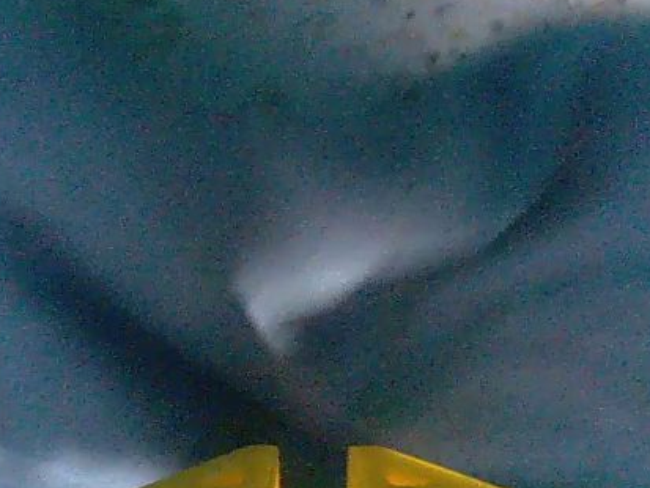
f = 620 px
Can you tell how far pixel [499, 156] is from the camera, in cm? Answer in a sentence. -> Relative to the camera, pixel [499, 156] sits at a depth of 8.1 centimetres.
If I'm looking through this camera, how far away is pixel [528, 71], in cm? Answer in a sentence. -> The z-distance from the camera to pixel [528, 71] is 7.5 centimetres.
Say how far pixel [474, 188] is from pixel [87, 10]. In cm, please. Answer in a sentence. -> Going straight from pixel [474, 188] to pixel [87, 10] covers 5.5 centimetres.
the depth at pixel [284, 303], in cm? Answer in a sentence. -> The camera is separated from pixel [284, 303] by 10.0 centimetres.
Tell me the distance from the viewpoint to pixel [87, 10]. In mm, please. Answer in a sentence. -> Pixel [87, 10] is at a depth of 76 millimetres.
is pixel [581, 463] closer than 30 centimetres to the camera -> Yes
